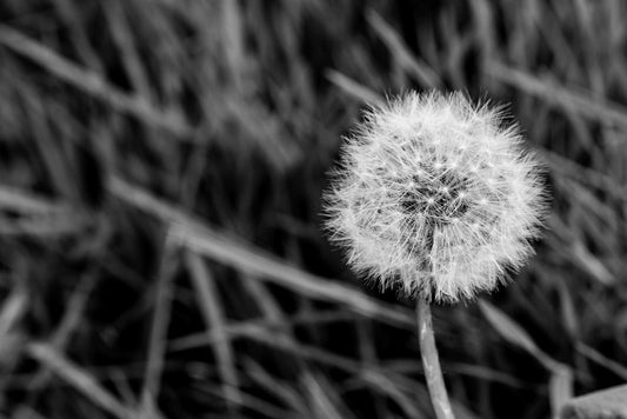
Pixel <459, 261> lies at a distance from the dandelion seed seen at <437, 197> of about 1.3 centimeters.
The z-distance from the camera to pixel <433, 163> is 25.0 centimeters.
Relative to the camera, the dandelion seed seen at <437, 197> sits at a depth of 24.4 centimeters.
